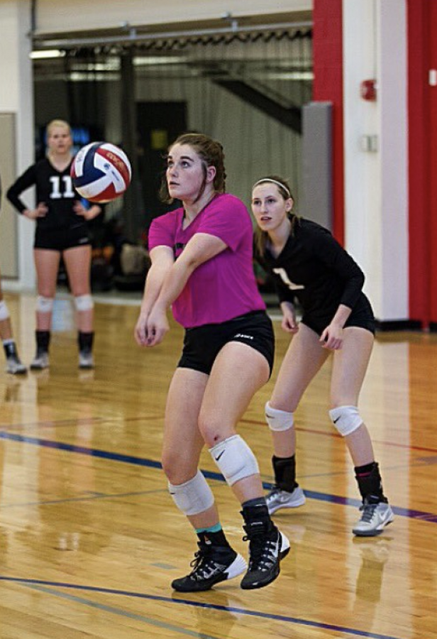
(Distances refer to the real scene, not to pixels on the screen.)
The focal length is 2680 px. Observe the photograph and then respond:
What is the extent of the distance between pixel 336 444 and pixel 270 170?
55.9 ft

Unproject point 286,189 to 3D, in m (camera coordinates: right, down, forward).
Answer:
(0.29, -0.55, 11.43)

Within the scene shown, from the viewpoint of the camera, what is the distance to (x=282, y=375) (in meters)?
12.2

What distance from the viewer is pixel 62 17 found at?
35156 millimetres

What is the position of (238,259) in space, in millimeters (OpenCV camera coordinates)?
(72, -213, 9531)

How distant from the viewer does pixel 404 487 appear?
13.2 metres

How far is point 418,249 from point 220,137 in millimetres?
7634

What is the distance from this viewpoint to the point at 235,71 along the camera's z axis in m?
33.1

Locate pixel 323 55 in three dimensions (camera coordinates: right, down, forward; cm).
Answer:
(107, -268, 2730)

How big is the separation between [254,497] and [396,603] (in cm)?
62

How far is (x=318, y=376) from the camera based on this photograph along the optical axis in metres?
21.2

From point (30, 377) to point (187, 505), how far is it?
11725 mm

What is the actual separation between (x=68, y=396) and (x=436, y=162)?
25.3ft

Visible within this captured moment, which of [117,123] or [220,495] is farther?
[117,123]

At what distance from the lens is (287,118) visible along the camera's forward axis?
32344 mm

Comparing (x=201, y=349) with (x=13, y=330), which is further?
(x=13, y=330)

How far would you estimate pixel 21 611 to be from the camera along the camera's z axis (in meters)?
9.18

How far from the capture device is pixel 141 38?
32.8 m

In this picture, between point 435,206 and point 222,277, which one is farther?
point 435,206

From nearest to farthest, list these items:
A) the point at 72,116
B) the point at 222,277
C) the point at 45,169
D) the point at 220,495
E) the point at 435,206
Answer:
the point at 222,277 < the point at 220,495 < the point at 45,169 < the point at 435,206 < the point at 72,116

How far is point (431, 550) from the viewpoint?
1082 centimetres

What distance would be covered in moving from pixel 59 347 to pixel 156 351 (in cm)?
126

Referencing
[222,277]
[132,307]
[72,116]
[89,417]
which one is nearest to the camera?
[222,277]
